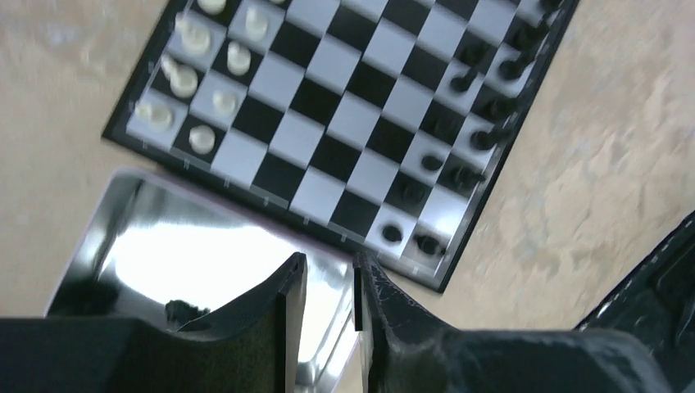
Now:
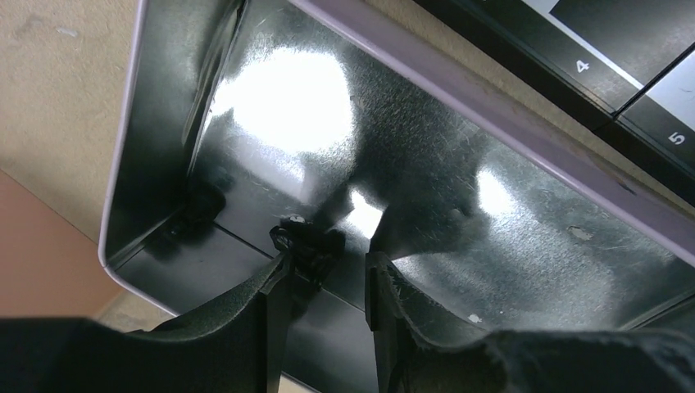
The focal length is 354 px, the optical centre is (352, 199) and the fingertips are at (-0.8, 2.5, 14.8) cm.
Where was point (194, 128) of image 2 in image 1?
[100, 261]
